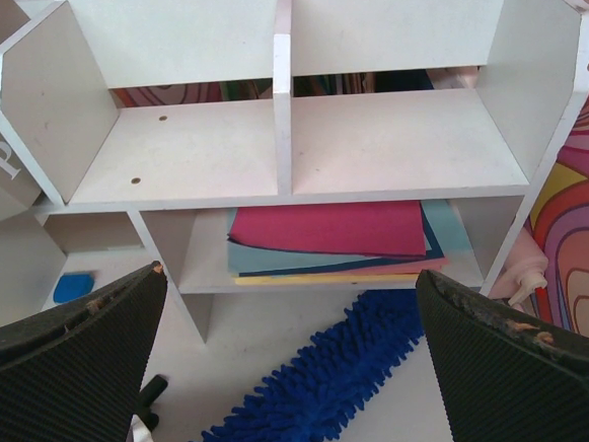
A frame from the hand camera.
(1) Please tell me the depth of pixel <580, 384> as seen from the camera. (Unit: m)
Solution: 0.065 m
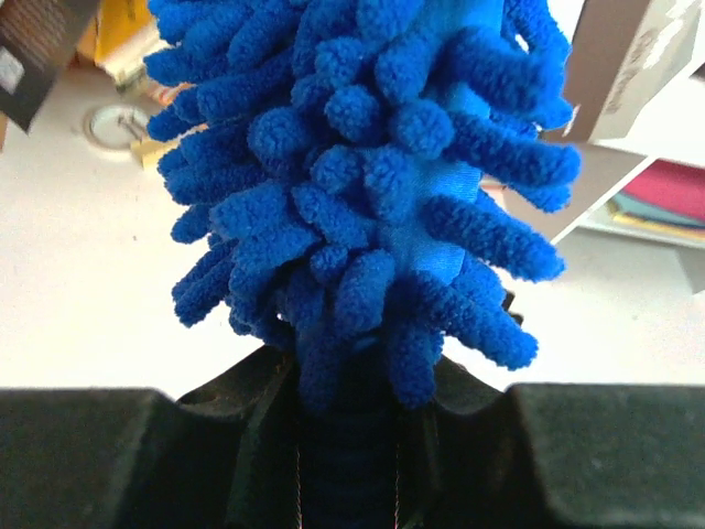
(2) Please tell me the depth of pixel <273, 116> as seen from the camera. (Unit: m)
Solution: 0.079 m
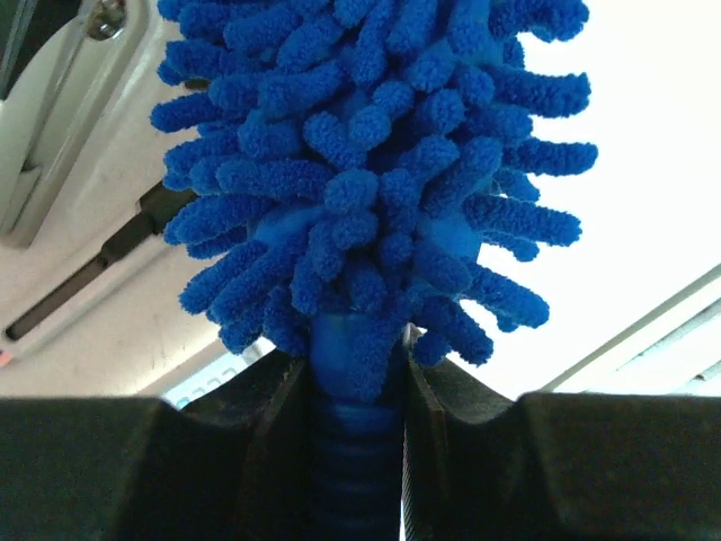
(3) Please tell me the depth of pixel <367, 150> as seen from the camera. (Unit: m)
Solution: 0.095 m
